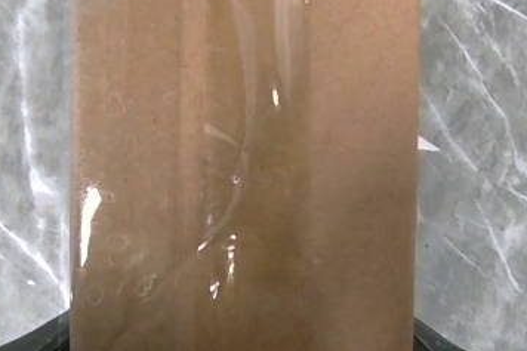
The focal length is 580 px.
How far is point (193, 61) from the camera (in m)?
0.098
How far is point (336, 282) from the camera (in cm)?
10.2
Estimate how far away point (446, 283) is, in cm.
29.1
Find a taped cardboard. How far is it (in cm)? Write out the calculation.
Location: (244, 132)
Edges: (75, 235), (412, 238)
Span in the image = sqrt((412 - 75)^2 + (238 - 235)^2) = 337 px
Actual span ≈ 5.9 cm
Depth = focal length * actual span / span in the image = 580 * 5.9 / 337 = 10.2 cm
